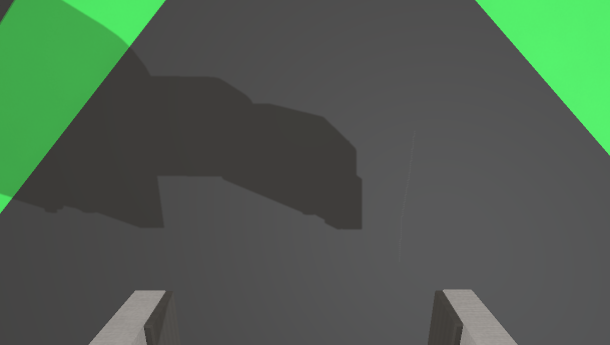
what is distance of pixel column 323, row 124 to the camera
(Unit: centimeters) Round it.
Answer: approximately 16 centimeters
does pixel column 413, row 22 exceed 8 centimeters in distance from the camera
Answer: yes
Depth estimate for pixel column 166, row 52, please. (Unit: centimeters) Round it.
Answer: approximately 16 centimeters
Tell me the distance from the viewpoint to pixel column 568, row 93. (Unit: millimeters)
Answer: approximately 159 millimeters
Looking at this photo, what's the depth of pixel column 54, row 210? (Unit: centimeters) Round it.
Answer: approximately 17 centimeters
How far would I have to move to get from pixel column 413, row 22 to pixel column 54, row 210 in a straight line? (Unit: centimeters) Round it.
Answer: approximately 18 centimeters
